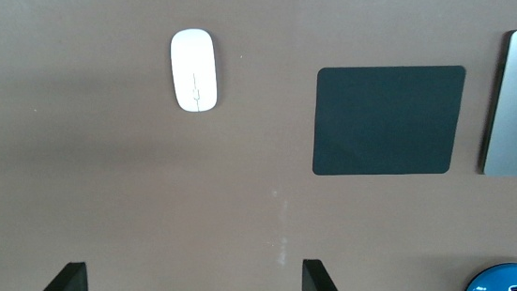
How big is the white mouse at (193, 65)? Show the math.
True span: about 11.2 cm
Edge pixels: (190, 29), (197, 111)
Span in pixels = sqrt((197 - 190)^2 + (111 - 29)^2) = 82 px
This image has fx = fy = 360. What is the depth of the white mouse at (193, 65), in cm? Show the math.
Depth = focal length * true span / span in pixels = 360 * 11.2 / 82 = 49.2 cm
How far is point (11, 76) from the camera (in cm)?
51.5
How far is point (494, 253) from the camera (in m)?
0.586
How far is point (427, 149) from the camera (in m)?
0.535
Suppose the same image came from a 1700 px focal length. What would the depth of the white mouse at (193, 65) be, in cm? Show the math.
Depth = focal length * true span / span in pixels = 1700 * 11.2 / 82 = 232.2 cm
